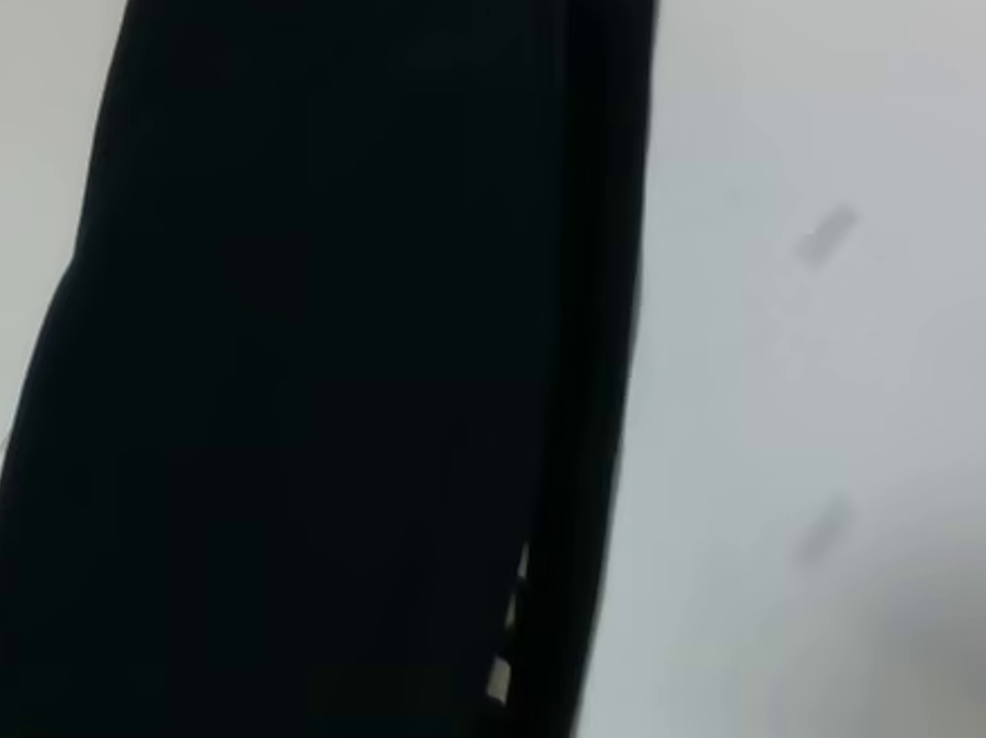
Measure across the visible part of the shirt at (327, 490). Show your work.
Real size: about 21.1 cm
Edge pixels: (14, 430), (601, 544)
Size in the image = sqrt((601 - 14)^2 + (544 - 430)^2) = 598 px
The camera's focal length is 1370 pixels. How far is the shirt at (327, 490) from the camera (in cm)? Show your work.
Distance = focal length * real size / size in the image = 1370 * 21.1 / 598 = 48.3 cm
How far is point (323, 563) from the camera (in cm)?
44.9
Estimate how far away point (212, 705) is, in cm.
43.2
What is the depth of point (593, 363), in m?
0.487
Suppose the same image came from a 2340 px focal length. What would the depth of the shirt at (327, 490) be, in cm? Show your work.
Distance = focal length * real size / size in the image = 2340 * 21.1 / 598 = 82.6 cm
